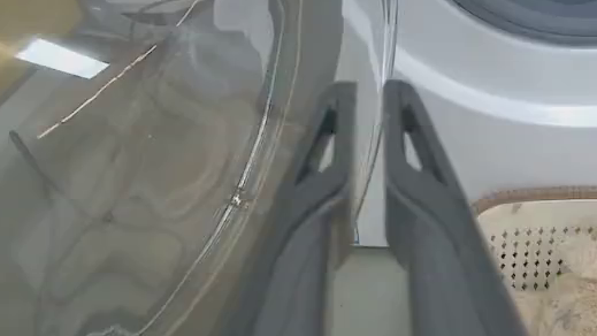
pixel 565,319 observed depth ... 52.6 cm
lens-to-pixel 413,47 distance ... 50.4 cm
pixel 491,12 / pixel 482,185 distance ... 19.9 cm
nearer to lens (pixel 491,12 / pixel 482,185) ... pixel 491,12
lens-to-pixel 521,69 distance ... 49.5 cm
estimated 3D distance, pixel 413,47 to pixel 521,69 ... 10.3 cm
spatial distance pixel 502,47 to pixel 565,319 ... 26.0 cm
